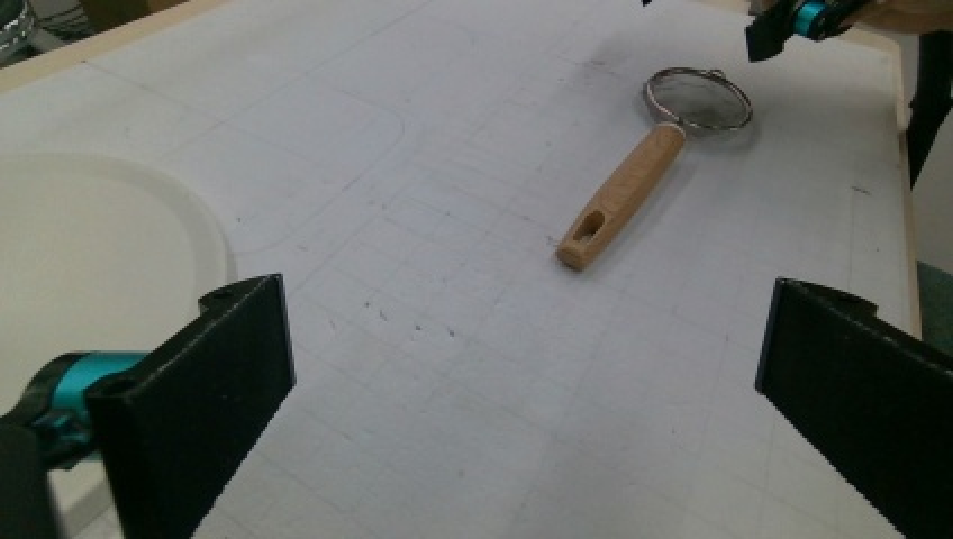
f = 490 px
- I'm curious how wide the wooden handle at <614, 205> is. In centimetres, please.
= 2.1
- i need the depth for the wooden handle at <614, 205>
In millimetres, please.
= 243
